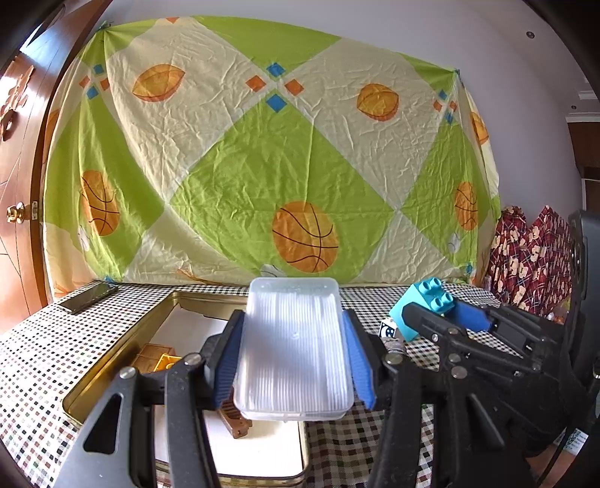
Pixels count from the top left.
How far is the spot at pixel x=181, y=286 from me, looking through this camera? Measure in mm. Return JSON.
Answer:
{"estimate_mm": 500}
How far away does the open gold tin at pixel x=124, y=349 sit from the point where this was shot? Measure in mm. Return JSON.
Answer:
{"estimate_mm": 191}
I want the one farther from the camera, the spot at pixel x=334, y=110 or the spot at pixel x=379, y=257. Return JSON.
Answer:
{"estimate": "spot at pixel x=379, y=257"}
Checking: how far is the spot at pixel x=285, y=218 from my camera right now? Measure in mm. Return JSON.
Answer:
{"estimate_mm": 488}
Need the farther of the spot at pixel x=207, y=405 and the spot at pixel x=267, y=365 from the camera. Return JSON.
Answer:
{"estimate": "spot at pixel x=267, y=365"}
